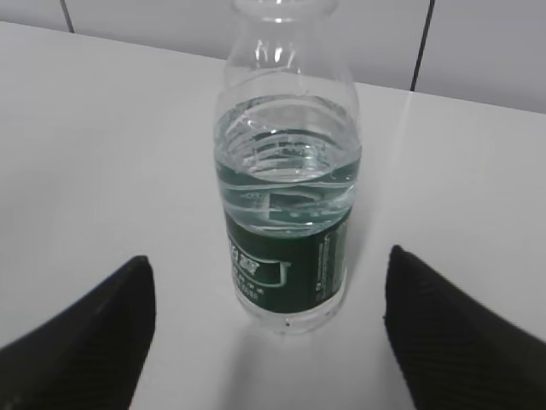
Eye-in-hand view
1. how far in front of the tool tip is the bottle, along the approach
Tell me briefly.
4cm more.
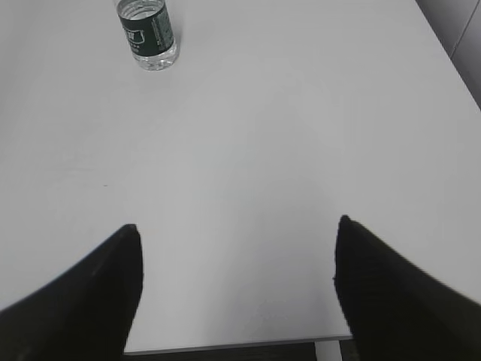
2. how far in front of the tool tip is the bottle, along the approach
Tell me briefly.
37cm more.
